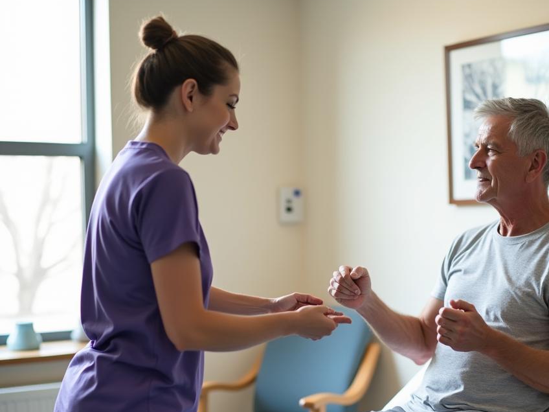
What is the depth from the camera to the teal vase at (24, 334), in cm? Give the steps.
Edge pixels: (6, 341), (42, 341)
Actual size across the line of sight ≈ 14.5 cm
Size in pixels = 42 − 6 = 36 px
Focal length ≈ 860 px
Distance from the camera = focal length × actual size ÷ size in pixels = 860 × 14.5 ÷ 36 = 346.4 cm
